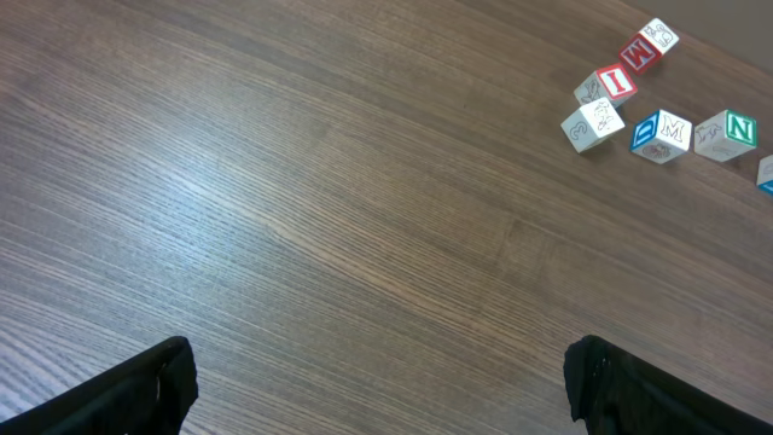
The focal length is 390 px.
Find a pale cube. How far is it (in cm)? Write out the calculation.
Pixel: (594, 122)
Opposite edges: (581, 107), (602, 140)
Apparent size = sqrt((602 - 581)^2 + (140 - 107)^2) = 39 px
True size: about 3.1 cm
Depth = focal length * true size / apparent size = 390 * 3.1 / 39 = 31.0 cm
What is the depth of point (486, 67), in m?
0.35
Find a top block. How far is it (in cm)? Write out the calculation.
Pixel: (656, 38)
Opposite edges: (637, 35), (659, 59)
Apparent size = sqrt((659 - 637)^2 + (59 - 35)^2) = 33 px
True size: about 2.9 cm
Depth = focal length * true size / apparent size = 390 * 2.9 / 33 = 34.3 cm
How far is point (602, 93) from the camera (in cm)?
32.7
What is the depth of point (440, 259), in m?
0.29
